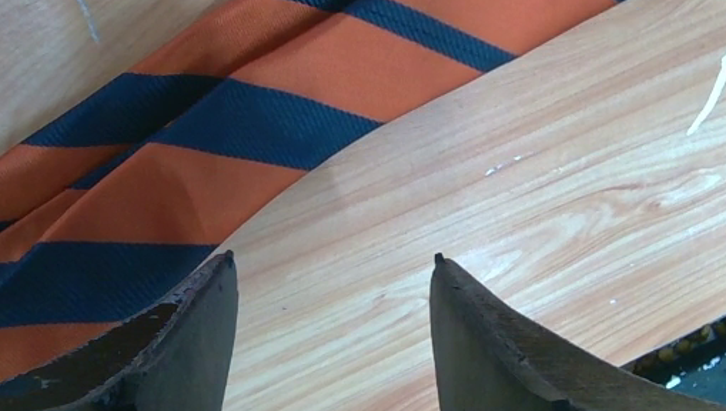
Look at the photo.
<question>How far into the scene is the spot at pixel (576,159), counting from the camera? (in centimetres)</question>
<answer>around 20 cm</answer>
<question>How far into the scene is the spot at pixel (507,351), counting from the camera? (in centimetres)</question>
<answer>around 9 cm</answer>
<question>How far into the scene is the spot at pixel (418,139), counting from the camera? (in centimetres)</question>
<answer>around 18 cm</answer>
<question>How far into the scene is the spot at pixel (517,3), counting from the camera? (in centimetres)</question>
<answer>around 16 cm</answer>
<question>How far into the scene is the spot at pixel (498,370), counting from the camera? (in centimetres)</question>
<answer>around 9 cm</answer>
